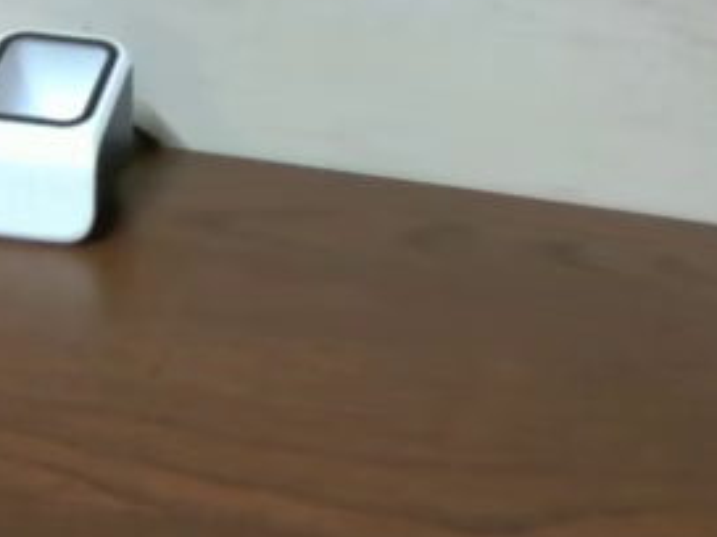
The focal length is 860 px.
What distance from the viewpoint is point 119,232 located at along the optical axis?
0.51 m

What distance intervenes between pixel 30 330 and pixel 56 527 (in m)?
0.13

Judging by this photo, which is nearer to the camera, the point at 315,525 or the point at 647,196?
the point at 315,525

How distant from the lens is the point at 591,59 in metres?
0.57

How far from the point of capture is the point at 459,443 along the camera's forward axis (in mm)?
373

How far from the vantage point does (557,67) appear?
572 millimetres

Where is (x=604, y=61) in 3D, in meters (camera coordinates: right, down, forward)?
(0.162, -0.136, 0.567)

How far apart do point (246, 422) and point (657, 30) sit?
37.5 centimetres

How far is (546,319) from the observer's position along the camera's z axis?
47.3cm

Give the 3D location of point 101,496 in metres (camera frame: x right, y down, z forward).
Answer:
(-0.098, 0.087, 0.324)

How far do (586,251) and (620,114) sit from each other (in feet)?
0.34

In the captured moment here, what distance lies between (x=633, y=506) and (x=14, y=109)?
0.38 meters

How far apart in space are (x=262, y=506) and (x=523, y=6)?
0.38m

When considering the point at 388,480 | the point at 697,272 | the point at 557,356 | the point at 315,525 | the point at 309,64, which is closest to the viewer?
the point at 315,525

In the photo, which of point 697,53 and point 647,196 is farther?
point 647,196

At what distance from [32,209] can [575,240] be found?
0.33 meters

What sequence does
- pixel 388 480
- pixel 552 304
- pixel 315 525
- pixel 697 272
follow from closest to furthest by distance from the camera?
pixel 315 525 → pixel 388 480 → pixel 552 304 → pixel 697 272

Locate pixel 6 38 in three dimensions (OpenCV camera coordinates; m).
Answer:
(-0.211, -0.138, 0.518)

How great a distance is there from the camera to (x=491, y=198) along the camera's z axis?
0.61 metres

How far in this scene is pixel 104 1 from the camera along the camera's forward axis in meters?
0.58

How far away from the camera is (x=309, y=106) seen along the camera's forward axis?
600 mm

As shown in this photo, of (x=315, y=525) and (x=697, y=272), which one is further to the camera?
(x=697, y=272)

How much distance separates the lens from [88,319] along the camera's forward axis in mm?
426
